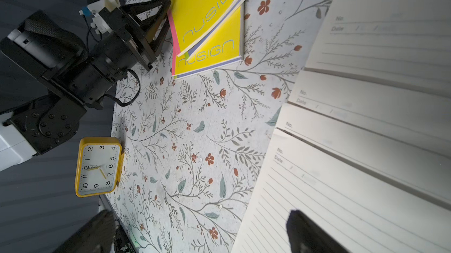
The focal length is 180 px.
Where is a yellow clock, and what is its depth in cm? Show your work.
Position in the image: (100, 150)
Endpoints: (96, 195), (103, 137)
Apparent size = sqrt((103 - 96)^2 + (195 - 137)^2) = 58 px
Actual size: about 15.6 cm
Depth = focal length * actual size / apparent size = 180 * 15.6 / 58 = 48.4 cm
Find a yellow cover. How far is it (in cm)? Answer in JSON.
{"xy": [220, 51], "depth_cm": 25.3}
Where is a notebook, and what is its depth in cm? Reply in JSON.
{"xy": [364, 164], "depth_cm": 14.1}
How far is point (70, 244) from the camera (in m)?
0.070
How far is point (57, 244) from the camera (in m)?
0.599
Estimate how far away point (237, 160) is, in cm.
23.5
